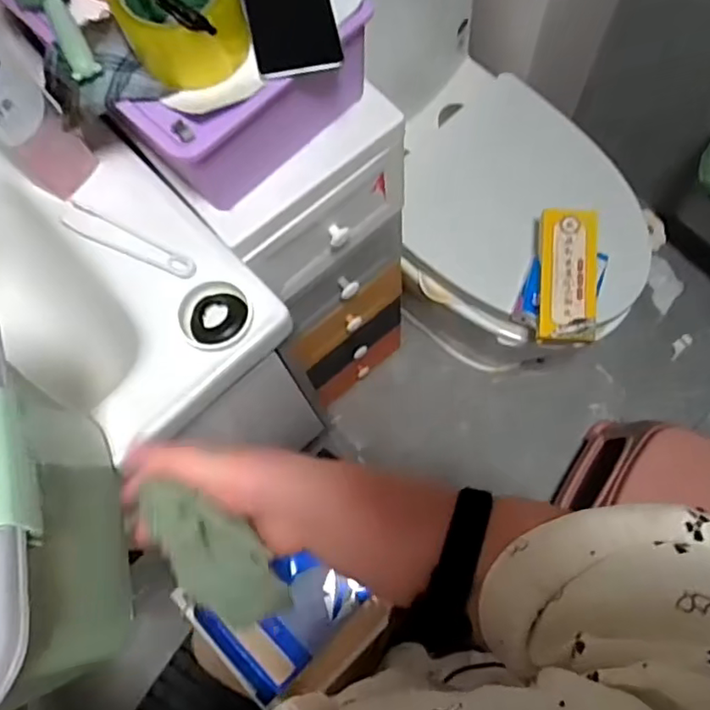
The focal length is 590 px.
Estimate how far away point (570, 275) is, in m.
0.851
